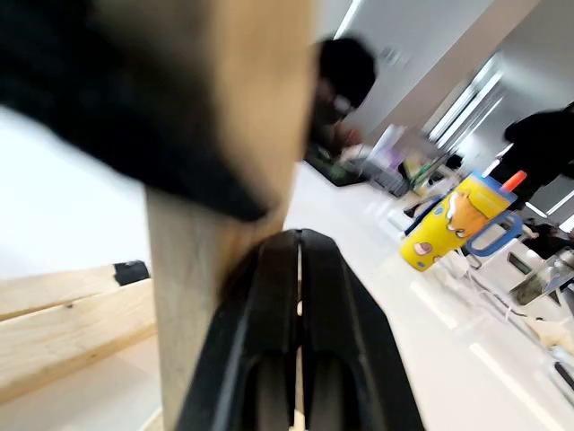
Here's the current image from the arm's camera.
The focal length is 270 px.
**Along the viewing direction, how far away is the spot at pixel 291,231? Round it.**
4 inches.

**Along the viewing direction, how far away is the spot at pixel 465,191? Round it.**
17 inches.

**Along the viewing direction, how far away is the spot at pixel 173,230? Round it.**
3 inches.

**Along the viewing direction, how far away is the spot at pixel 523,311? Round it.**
23 inches.

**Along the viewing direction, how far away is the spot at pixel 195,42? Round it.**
2 inches.

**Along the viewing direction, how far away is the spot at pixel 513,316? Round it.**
22 inches.

